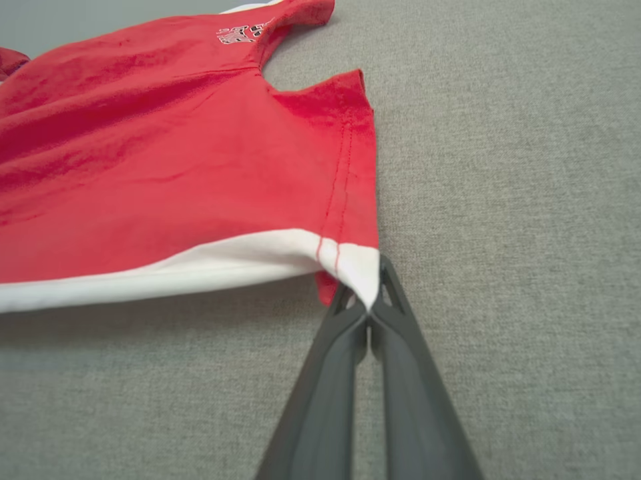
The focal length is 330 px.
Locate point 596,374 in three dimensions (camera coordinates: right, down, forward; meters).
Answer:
(0.084, 0.041, 0.089)

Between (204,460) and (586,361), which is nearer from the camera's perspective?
(586,361)

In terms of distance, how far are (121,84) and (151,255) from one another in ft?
0.47

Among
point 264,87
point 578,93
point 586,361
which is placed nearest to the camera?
point 586,361

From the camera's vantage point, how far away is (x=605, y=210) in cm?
11.1

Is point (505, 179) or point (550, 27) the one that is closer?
point (505, 179)

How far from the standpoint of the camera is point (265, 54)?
0.797 ft

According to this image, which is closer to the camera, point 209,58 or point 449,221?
point 449,221

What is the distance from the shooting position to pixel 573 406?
0.09 meters

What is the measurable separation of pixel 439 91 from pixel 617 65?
9.4 cm

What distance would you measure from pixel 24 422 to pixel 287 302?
13.4 cm

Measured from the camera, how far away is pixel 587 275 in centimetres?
10.2

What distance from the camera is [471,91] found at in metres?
0.17

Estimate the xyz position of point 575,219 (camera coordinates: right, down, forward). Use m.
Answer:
(0.096, -0.008, 0.113)

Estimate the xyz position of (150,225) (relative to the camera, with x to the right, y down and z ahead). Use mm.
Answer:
(-77, -7, 158)

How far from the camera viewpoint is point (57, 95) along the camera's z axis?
0.779ft

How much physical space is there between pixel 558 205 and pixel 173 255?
0.514 feet

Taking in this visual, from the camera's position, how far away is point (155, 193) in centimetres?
17.4

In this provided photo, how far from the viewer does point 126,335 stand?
0.490ft

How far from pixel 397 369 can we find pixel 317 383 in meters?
0.02

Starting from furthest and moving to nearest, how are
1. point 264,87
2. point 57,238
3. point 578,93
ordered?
point 264,87 → point 57,238 → point 578,93

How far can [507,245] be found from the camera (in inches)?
4.56
